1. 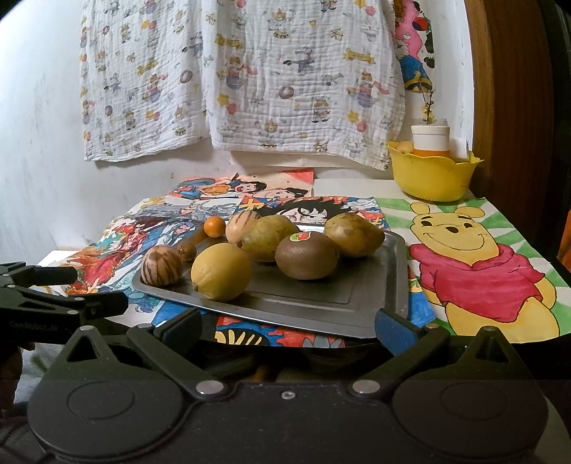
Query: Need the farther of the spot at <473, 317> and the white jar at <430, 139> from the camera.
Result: The white jar at <430, 139> is the more distant one.
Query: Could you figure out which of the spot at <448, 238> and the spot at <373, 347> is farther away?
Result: The spot at <448, 238> is the more distant one.
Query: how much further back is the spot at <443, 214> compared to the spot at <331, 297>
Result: Around 17.9 cm deeper.
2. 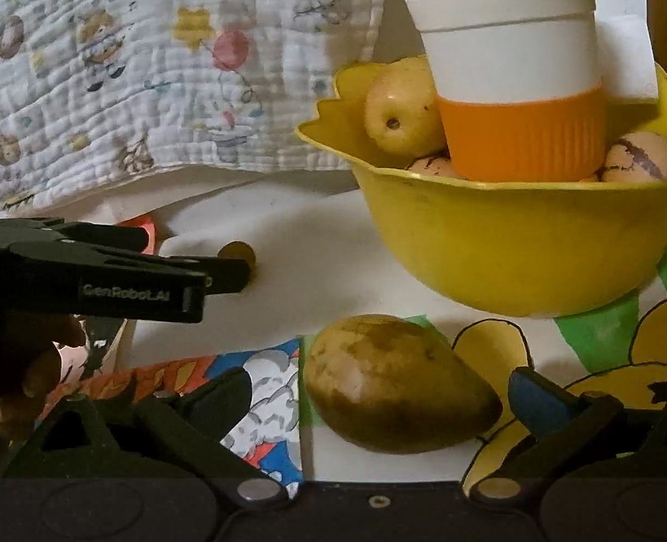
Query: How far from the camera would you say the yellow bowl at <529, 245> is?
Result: About 13.1 cm from the camera.
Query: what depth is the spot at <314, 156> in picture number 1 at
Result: Estimated at 62.8 cm.
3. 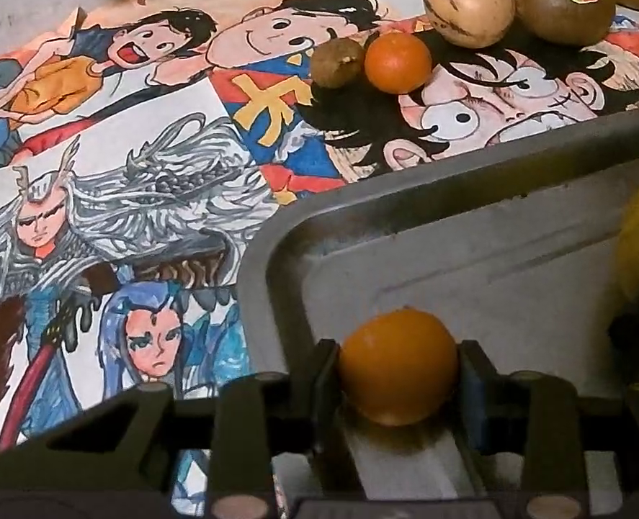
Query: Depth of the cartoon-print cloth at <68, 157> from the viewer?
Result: That's 27.0 cm.
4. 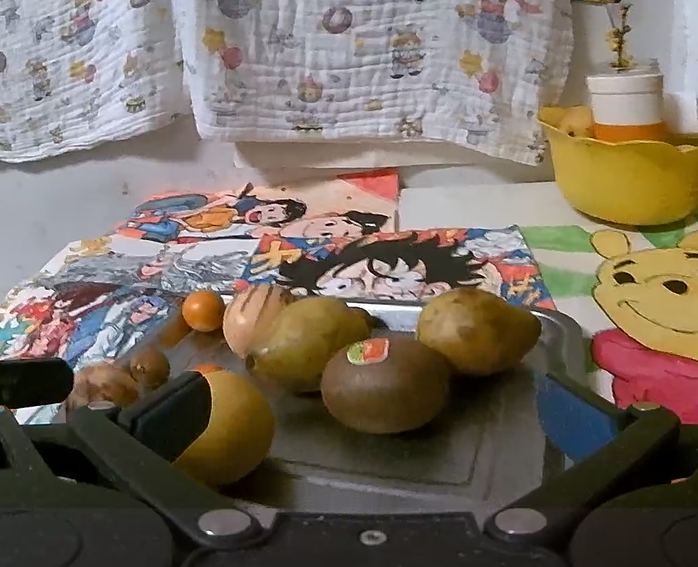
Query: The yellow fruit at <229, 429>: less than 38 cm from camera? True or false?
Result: True.
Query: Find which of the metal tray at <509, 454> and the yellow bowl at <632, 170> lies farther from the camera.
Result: The yellow bowl is deeper.
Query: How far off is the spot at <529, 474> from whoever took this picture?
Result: The camera is 22.0 cm from the spot at <529, 474>.
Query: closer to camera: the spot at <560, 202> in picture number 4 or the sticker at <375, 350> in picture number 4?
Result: The sticker at <375, 350> in picture number 4.
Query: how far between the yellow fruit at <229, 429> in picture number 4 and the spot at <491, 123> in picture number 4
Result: Close to 47.6 cm.
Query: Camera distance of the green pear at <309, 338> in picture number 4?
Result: Around 28.1 cm.
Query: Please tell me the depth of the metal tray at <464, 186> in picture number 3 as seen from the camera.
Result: Approximately 20.8 cm.
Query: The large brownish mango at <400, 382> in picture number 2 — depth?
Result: It's roughly 13.1 cm from the lens.
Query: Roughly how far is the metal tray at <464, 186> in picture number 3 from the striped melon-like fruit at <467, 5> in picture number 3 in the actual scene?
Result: Estimated: 12.3 cm.
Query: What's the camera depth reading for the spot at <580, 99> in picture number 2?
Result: 13.0 cm.
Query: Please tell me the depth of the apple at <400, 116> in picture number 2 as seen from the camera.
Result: Its depth is about 20.0 cm.
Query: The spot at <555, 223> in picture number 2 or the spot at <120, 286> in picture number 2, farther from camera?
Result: The spot at <120, 286> in picture number 2 is further.
